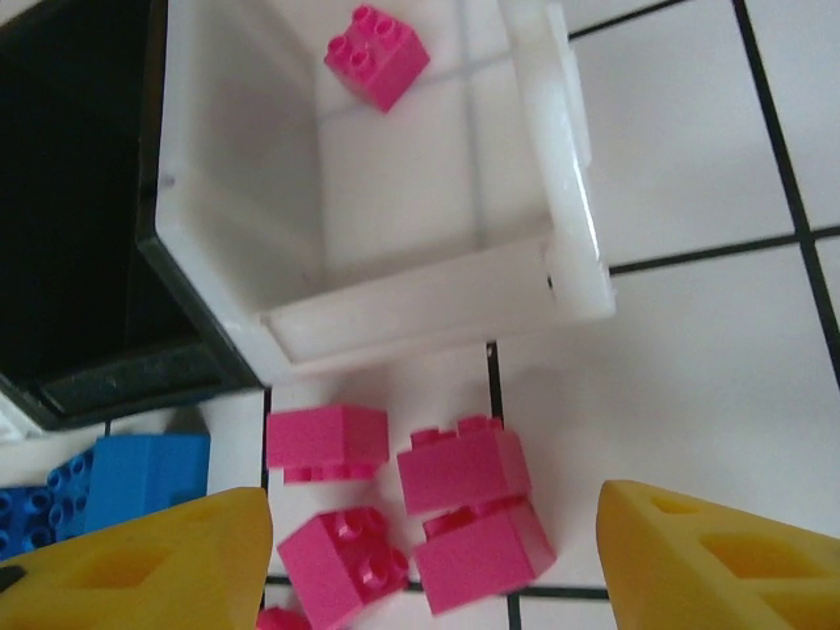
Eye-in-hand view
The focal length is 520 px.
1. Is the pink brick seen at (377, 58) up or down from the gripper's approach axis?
up
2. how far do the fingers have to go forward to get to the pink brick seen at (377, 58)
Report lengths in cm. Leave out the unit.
17.1
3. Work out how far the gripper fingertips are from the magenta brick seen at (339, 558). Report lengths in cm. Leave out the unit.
7.8
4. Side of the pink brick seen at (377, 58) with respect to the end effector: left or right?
left
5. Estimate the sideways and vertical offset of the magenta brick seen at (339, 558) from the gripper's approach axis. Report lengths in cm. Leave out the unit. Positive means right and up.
[-2.7, -6.2]
